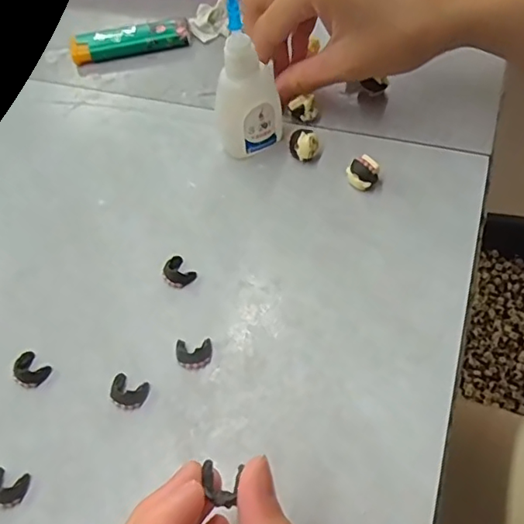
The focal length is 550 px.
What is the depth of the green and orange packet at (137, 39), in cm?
37.7
